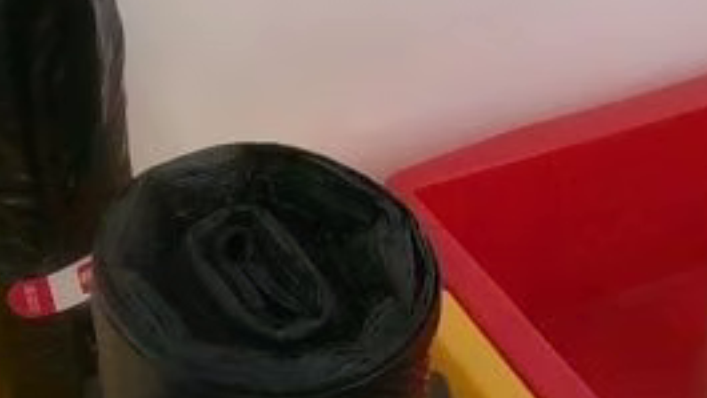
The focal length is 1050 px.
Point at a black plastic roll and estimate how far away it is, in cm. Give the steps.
Position in the image: (268, 287)
Endpoints: (108, 397), (426, 384)
Apparent size = √((426 − 108)² + (397 − 384)²) = 318 px
True size ≈ 4.3 cm
Depth = focal length × true size ÷ apparent size = 1050 × 4.3 ÷ 318 = 14.2 cm
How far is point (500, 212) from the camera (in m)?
0.328
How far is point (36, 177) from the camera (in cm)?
21.9
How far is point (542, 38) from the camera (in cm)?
31.7
